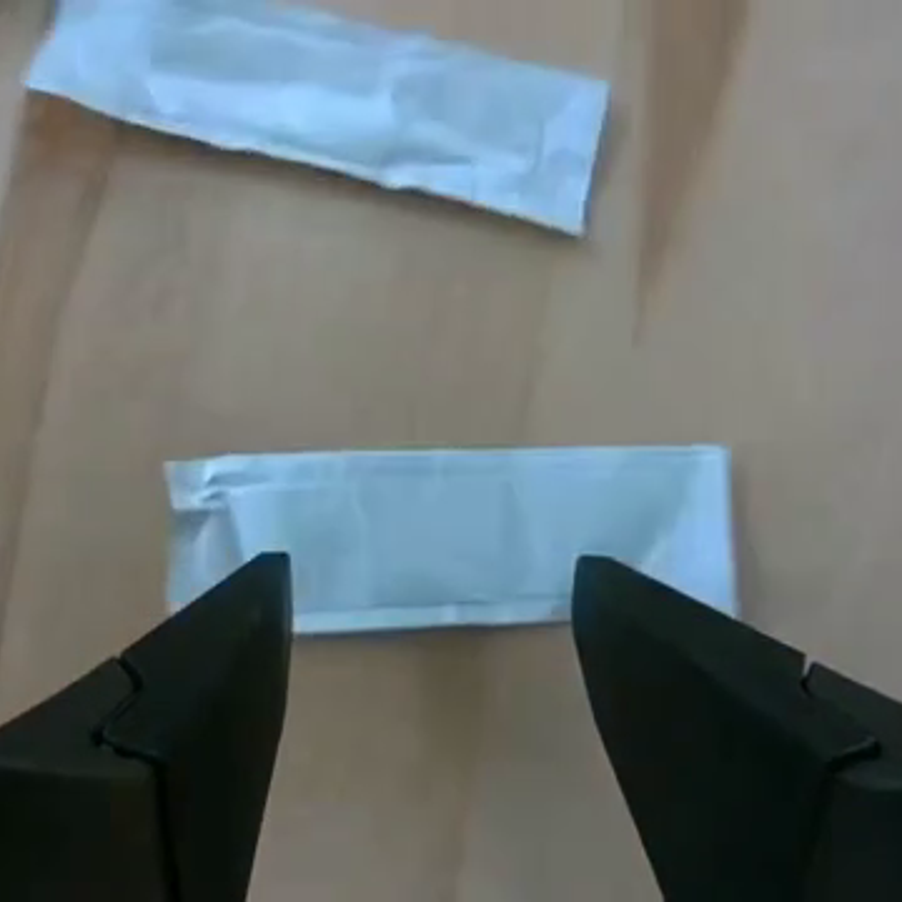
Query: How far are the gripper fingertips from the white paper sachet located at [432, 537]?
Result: 21 mm
